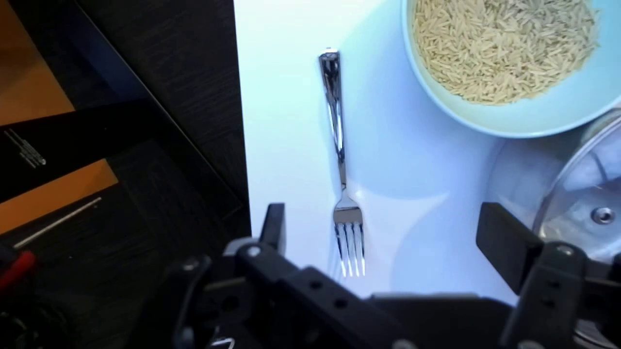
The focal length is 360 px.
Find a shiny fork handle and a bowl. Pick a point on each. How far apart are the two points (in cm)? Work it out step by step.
Shiny fork handle: at (331, 56), depth ≈ 26.7 cm
Bowl: at (583, 97), depth ≈ 22.9 cm
Gap across the image ≈ 16.4 cm
Depth gap = 26.7 − 22.9 = 3.8 cm
Total distance = √(gap across the image² + depth gap²) = √(16.4² + 3.8²) = 16.8 cm
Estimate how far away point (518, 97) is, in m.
0.259
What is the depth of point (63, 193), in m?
1.012
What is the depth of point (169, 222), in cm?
102.3
